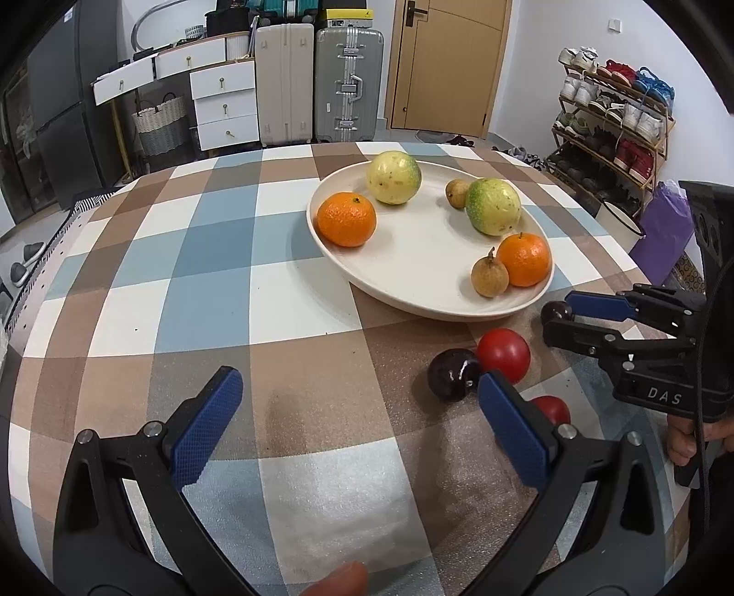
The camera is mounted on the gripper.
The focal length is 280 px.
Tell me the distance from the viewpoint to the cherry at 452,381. 11.9 centimeters
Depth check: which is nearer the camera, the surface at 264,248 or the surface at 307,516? the surface at 307,516
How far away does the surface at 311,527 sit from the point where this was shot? 8.7 centimeters
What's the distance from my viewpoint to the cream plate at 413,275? 18.9 centimeters
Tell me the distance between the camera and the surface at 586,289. 20.0 centimeters
